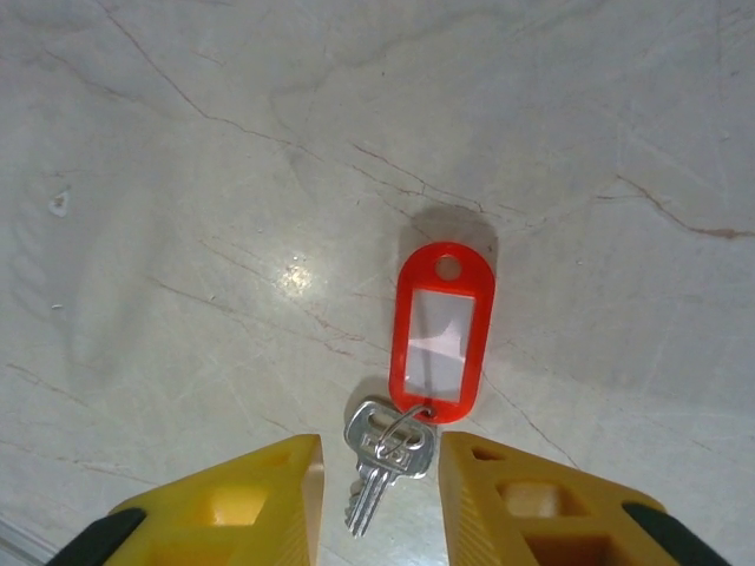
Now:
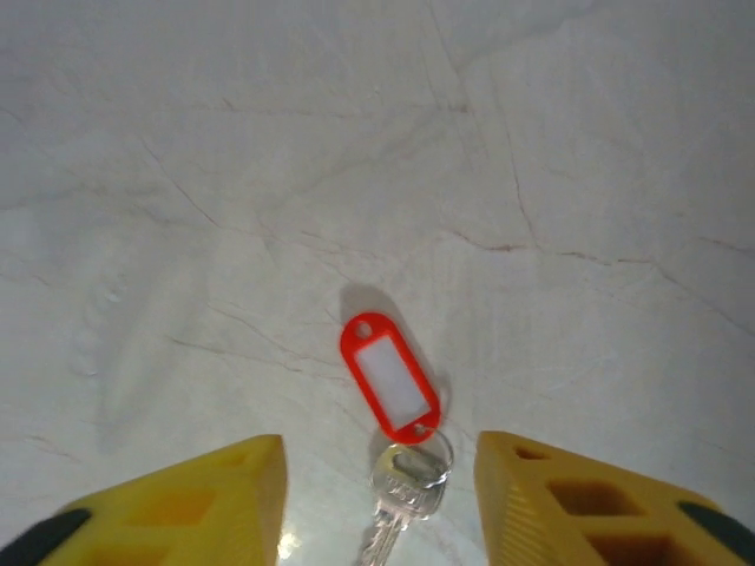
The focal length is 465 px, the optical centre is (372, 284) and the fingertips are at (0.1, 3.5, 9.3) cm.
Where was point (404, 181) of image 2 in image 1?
[563, 71]
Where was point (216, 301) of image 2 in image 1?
[214, 238]
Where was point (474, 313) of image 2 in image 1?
[633, 324]
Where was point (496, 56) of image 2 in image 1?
out of view
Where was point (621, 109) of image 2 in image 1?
out of view
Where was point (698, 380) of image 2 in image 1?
out of view
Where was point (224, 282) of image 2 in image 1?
[223, 210]
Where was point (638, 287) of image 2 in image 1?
out of view
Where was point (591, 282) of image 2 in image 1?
out of view
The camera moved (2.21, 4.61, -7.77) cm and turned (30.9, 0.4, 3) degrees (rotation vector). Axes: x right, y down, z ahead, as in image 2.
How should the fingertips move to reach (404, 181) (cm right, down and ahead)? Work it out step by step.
Same point in image 1: (563, 71)
Lens distortion: small
Without the rotation = (563, 71) rotated by (-30.9, -0.4, -3) degrees = (538, 327)
Parallax in y = 327 − 181 = 146 px
Pixels from centre = 327 − 284 = 43 px
Depth = (focal length × move down − pixels from centre × move ahead) / parallax = (465 × 4.61 − 43 × (-7.77)) / 146 = (2143.65 − (-334.11)) / 146 = 2477.76 / 146 = 17.0 cm
Right of the camera = (x − centre x) × depth / focal length = (404 − 372) × 17.0 / 465 = 1.2 cm
Down from the camera = (y − centre y) × depth / focal length = (181 − 284) × 17.0 / 465 = -3.8 cm
From the fingertips = (right, down, depth) − fingertips = (1.2, -3.8, 17.0) − (0.1, 3.5, 9.3) = (1.1, -7.3, 7.7) cm
Between the fingers? no
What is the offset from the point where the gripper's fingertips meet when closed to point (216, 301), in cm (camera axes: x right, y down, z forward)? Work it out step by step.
Same point in image 1: (214, 238)
Lens distortion: small
Without the rotation = (214, 238) rotated by (-30.9, -0.4, -3) degrees = (198, 513)
Parallax in y = 513 − 301 = 212 px
Pixels from centre = 513 − 284 = 229 px
Depth = (focal length × move down − pixels from centre × move ahead) / parallax = (465 × 4.61 − 229 × (-7.77)) / 212 = (2143.65 − (-1779.33)) / 212 = 3922.98 / 212 = 18.5 cm
Right of the camera = (x − centre x) × depth / focal length = (216 − 372) × 18.5 / 465 = -6.2 cm
Down from the camera = (y − centre y) × depth / focal length = (301 − 284) × 18.5 / 465 = 0.7 cm
From the fingertips = (right, down, depth) − fingertips = (-6.2, 0.7, 18.5) − (0.1, 3.5, 9.3) = (-6.3, -2.8, 9.2) cm
Between the fingers? no
